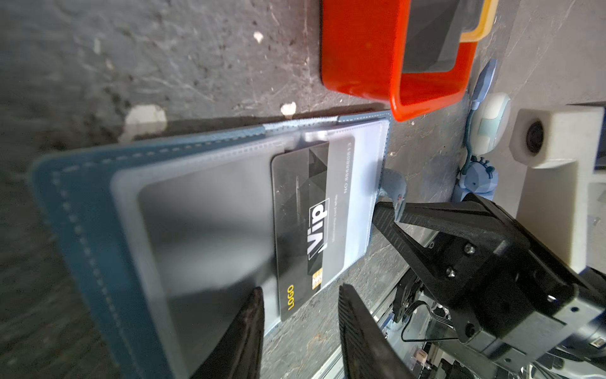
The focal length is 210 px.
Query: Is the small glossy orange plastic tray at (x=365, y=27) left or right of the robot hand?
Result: right
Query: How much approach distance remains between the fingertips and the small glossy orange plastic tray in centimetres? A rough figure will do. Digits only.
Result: 2
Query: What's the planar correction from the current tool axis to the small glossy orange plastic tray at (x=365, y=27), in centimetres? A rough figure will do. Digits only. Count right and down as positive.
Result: (2, -10)
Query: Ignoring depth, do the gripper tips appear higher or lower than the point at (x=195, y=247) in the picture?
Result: lower
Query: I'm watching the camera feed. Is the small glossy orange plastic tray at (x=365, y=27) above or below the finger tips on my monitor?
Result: above
